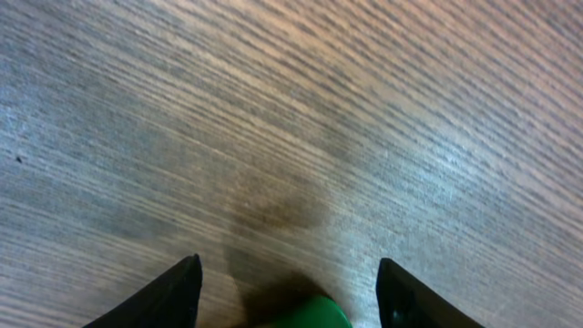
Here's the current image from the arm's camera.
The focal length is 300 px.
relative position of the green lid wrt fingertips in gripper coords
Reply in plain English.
Approximately 0.5 inches to the right, 1.3 inches down and 0.4 inches forward.
